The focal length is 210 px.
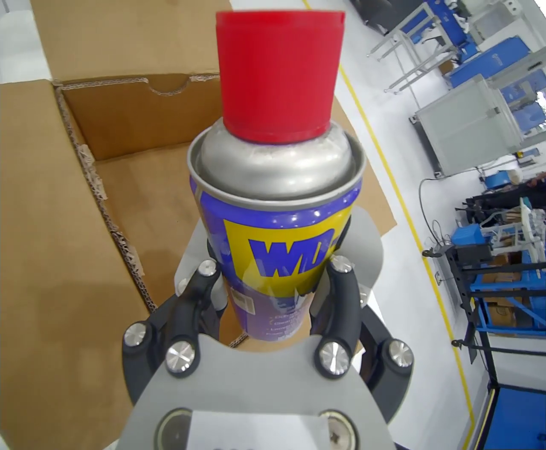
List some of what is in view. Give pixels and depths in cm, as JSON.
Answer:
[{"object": "spray can", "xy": [277, 192], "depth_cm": 6.1}, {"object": "cardboard box", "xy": [64, 213], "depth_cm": 15.1}]

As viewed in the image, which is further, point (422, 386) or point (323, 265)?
point (422, 386)

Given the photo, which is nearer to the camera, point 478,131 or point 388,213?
point 388,213

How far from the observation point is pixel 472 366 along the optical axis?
2.08 m

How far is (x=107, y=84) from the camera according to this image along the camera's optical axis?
0.19 m

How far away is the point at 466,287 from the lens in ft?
6.58

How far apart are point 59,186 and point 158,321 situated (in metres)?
0.16

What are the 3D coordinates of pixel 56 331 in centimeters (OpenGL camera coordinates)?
(-15.1, -8.2, -13.2)

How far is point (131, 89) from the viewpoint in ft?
0.70

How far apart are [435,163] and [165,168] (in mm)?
3748

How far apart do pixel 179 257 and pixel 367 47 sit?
3.94m

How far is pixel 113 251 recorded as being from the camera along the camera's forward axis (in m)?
0.16

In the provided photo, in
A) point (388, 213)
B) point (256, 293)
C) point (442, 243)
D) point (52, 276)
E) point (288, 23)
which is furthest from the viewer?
point (442, 243)

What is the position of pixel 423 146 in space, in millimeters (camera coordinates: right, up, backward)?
(2268, 1037, -2812)

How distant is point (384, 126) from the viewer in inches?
92.66

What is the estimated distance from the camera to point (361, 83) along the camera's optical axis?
236.3cm

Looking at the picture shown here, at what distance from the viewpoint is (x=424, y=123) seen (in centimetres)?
268.9

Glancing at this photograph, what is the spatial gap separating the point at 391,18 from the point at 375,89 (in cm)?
161.0
